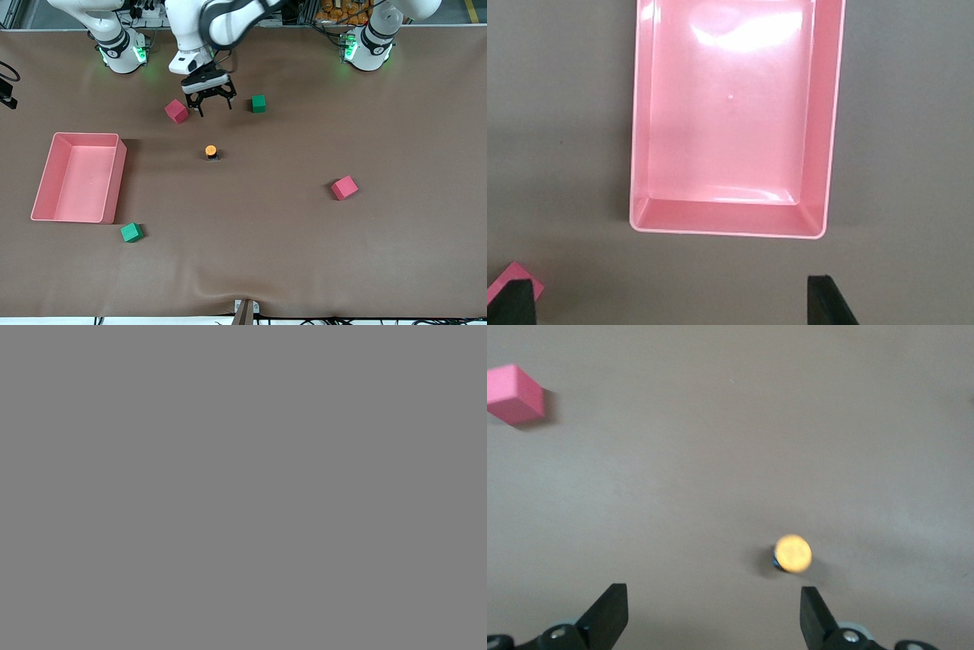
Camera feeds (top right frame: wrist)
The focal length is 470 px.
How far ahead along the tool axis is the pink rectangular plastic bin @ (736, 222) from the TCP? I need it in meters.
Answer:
0.424
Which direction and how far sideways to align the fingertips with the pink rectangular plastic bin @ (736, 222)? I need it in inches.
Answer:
2.3 right
